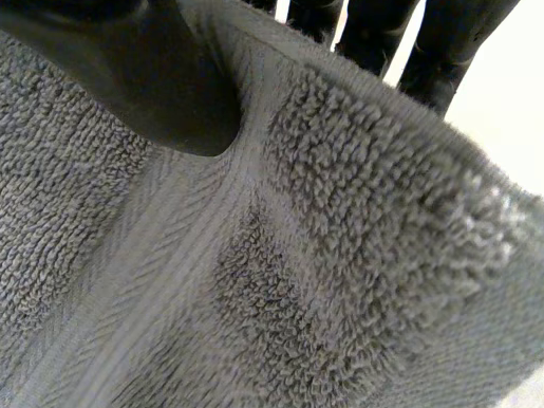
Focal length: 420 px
### distance from camera to the point at (490, 143)? No need to be exact.
24in

### Taking depth into account, what's the distance between the point at (490, 143) and the point at (482, 71)? No need to be exact.
5in

### Report the depth value at the point at (516, 163). No need to be exact.
24in

### Estimate the distance between the camera and the point at (535, 89). No need to be exact.
24in

### The point at (482, 71) is less than 10in from camera, true? Write 1 for yes and 0 for no.
0

